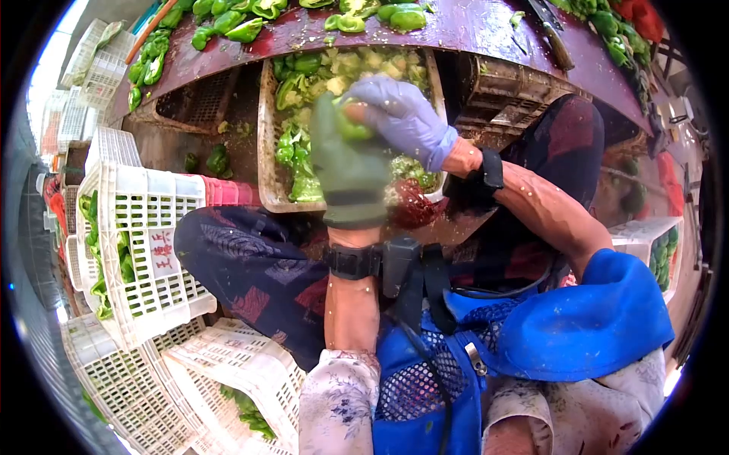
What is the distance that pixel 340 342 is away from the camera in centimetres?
23.7

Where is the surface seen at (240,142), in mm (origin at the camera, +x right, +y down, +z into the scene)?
(-456, -262, 756)

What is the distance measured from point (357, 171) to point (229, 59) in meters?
0.42

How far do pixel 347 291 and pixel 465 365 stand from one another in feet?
0.47

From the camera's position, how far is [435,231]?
0.65 m

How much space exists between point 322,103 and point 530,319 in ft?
0.87

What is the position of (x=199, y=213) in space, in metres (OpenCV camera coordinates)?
(-0.233, 0.001, 0.276)

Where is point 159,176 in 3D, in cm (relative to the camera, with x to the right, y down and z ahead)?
(-43.3, -7.9, 35.2)

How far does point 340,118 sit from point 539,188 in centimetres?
22.4

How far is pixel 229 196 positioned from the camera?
562 mm

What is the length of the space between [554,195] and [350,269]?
0.23 m

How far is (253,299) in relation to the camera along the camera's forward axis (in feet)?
0.88

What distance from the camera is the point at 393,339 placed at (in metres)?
0.26

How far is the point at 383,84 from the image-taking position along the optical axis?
20.6 centimetres

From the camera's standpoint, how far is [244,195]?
25.37 inches

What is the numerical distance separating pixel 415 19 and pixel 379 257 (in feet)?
1.21

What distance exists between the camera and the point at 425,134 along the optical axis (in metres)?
0.21

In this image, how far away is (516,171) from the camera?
0.698 ft
